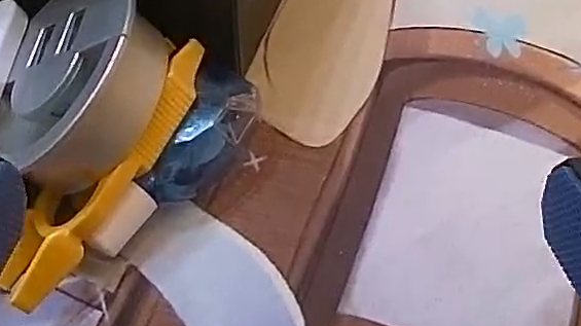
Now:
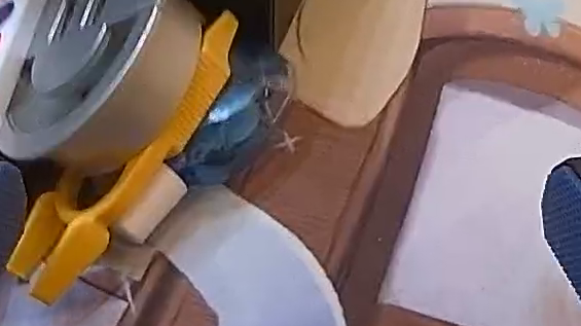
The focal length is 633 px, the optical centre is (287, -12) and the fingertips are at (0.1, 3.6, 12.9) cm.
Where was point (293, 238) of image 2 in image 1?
[256, 252]
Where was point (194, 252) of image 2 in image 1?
[164, 265]
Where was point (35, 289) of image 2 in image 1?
[16, 299]
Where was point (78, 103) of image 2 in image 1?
[53, 125]
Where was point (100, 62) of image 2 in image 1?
[72, 86]
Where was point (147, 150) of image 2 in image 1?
[117, 169]
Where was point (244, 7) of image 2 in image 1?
[209, 34]
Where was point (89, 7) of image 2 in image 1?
[64, 35]
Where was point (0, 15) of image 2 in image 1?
out of view
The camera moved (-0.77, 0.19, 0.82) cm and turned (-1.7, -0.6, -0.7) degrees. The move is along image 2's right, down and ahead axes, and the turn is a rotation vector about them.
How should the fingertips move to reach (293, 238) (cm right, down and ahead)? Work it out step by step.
Match in image 1: (256, 252)
Lens distortion: large, but it mostly cancels out here
Without the rotation = (256, 252) rotated by (1.7, 0.6, 0.7) degrees = (260, 230)
Shift in x = 260 - 293 = -33 px
Pixels from centre = 260 - 287 = -27 px
Depth = (focal length × move right - pixels from centre × move ahead) / shift = (633 × (-0.77) - (-27) × 0.82) / (-33) = (-487.41 - (-22.14)) / (-33) = -465.27 / (-33) = 14.1 cm
Right of the camera ≈ 0.1 cm
Down from the camera ≈ 5.9 cm
Offset = (right, down, depth) - fingertips = (0.1, 5.9, 14.1) - (0.1, 3.6, 12.9) = (0.0, 2.3, 1.2) cm
Is that point where the fingertips would close? no
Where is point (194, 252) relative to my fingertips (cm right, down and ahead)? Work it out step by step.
Match in image 1: (164, 265)
Lens distortion: too large to triangulate
Estimated depth ≈ 13.3 cm
Right of the camera ≈ -2.1 cm
Down from the camera ≈ 6.0 cm
Offset = (right, down, depth) - fingertips = (-2.1, 6.0, 13.3) - (0.1, 3.6, 12.9) = (-2.2, 2.4, 0.4) cm
Is that point where the fingertips would close? no
